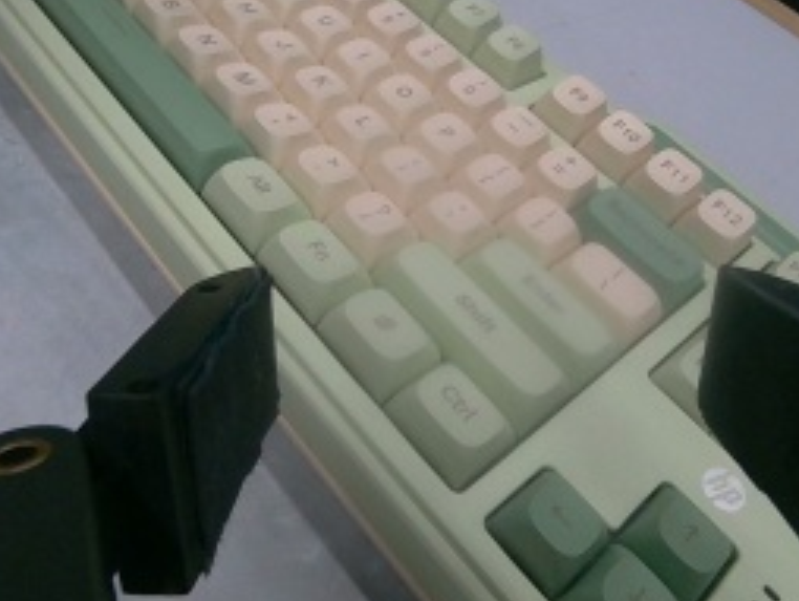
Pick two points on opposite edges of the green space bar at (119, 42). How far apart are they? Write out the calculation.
Physical size ~ 1.7 cm
Edge pixels: (91, 67), (139, 27)
Apparent size = sqrt((139 - 91)**2 + (67 - 27)**2) = 62 px
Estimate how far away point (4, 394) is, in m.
0.14
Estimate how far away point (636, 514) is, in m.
0.14
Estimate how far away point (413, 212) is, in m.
0.17
